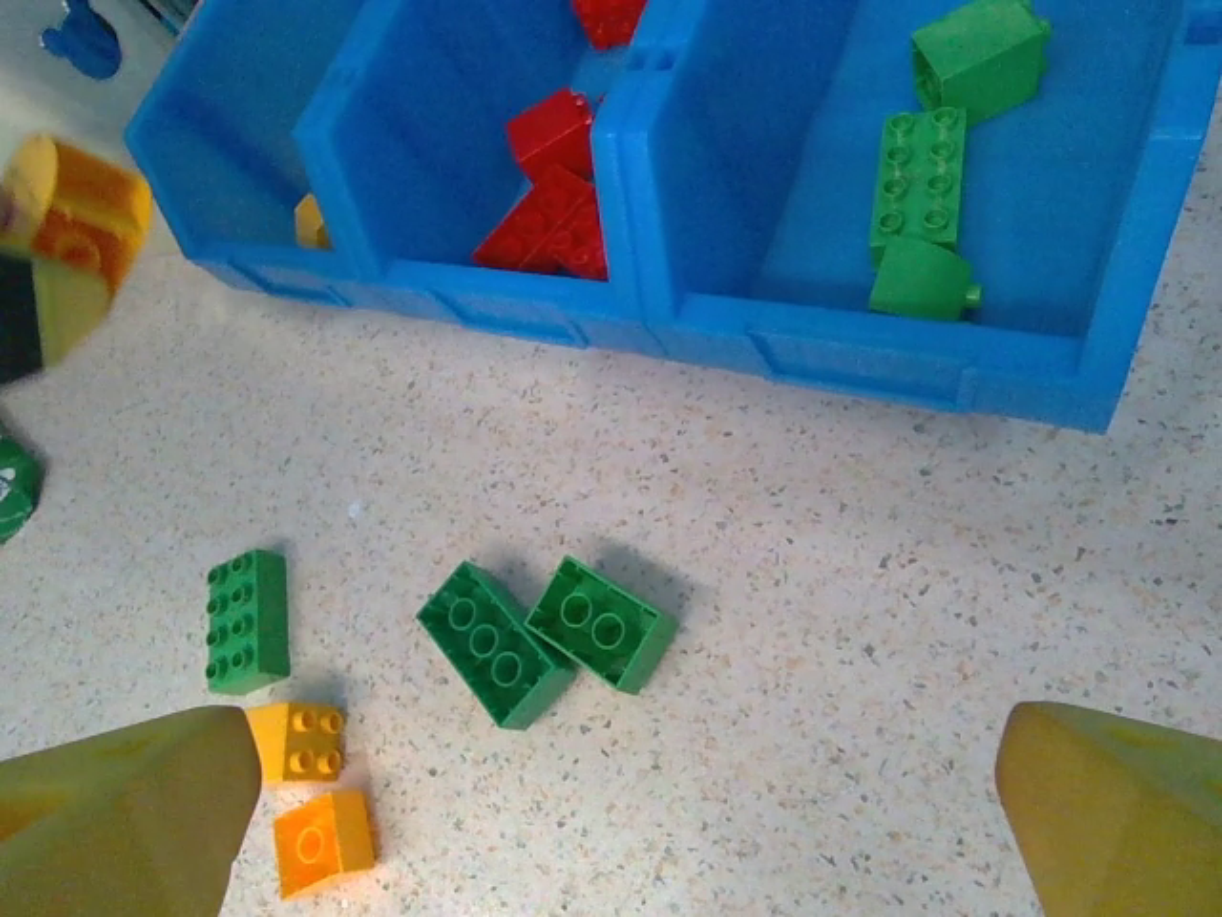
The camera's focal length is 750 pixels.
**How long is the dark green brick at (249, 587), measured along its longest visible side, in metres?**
0.066 m.

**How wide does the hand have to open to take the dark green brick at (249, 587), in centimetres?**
3.8 cm.

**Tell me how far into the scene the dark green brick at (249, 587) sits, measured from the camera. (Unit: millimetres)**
358 mm.

